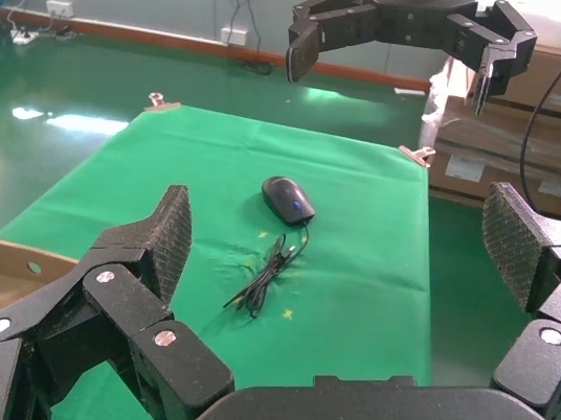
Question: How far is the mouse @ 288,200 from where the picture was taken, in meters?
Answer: 0.701

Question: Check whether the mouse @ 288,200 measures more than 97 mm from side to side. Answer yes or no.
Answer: No.

